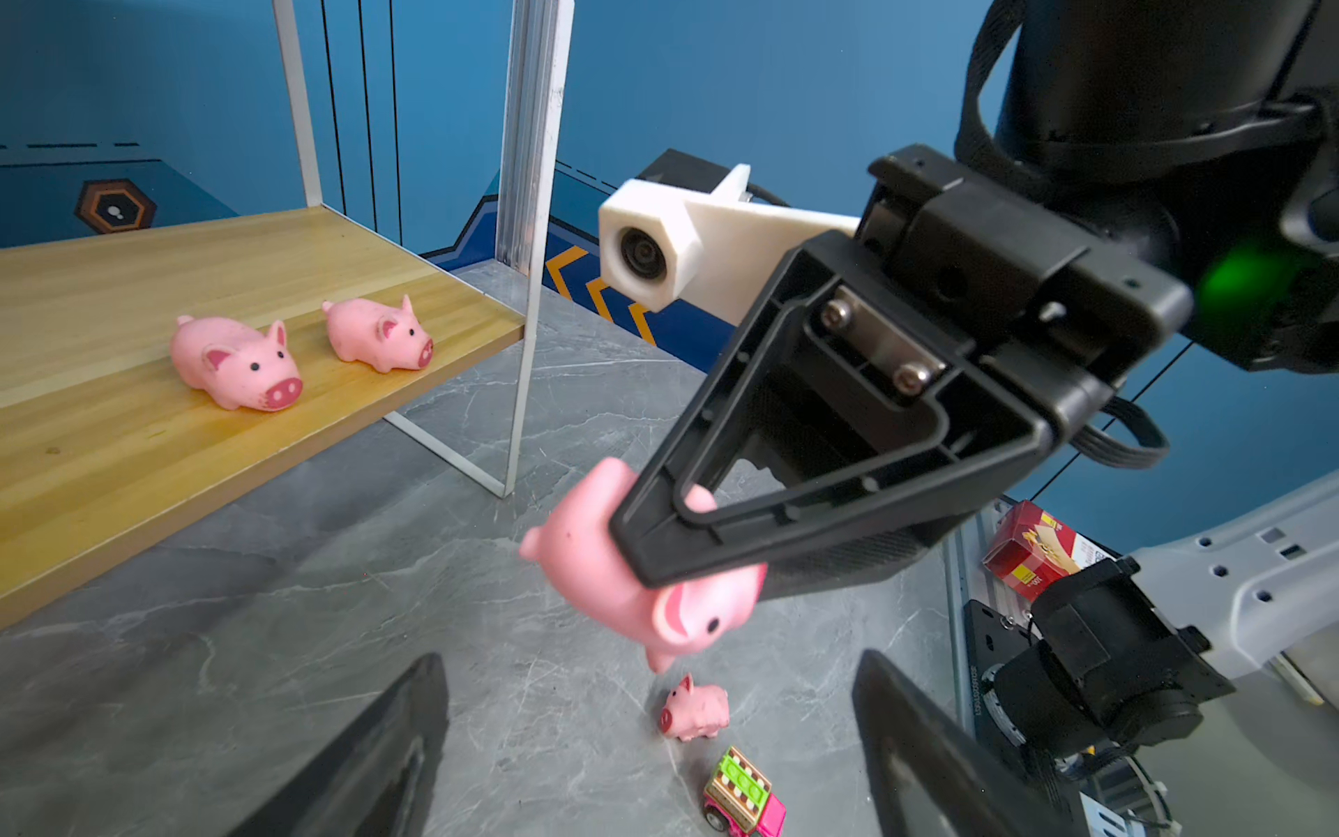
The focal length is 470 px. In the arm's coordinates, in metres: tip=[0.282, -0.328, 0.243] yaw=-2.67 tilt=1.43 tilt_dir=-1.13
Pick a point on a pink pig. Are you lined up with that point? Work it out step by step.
Pink pig: at (630, 586)
Where the gripper would land if it went straight down: (655, 676)
Offset right in the picture: about -0.009 m
Offset up in the picture: about 0.006 m
Picture right, in the arm's axes = (cos(yaw), sin(yaw)) = (cos(-2.67), sin(-2.67)) = (-0.891, -0.454)
Picture up, in the arm's axes = (-sin(yaw), cos(yaw)) = (0.454, -0.891)
Move = offset right * picture right + offset up * picture up = -0.009 * (-0.891, -0.454) + 0.006 * (0.454, -0.891) = (0.011, -0.001) m
Goal = tip + move = (0.282, -0.328) + (0.011, -0.001) = (0.293, -0.329) m
Length of the move = sqrt(0.011^2 + (-0.001)^2) = 0.011 m
Lined up (within 0.02 m)? 0.011 < 0.02, so yes
